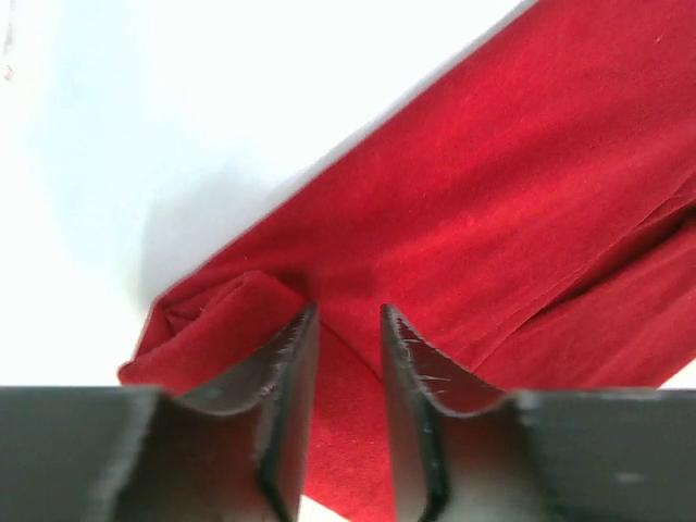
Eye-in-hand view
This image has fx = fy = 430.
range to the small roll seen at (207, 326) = 0.131 metres.
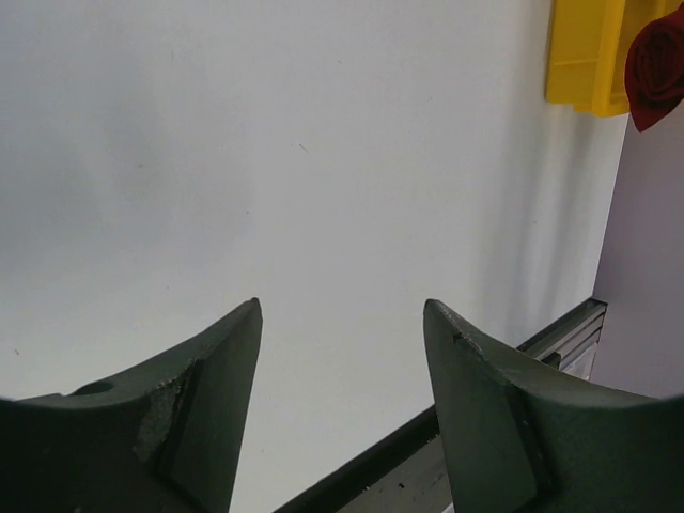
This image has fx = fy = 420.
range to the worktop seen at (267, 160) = 0.230 metres.
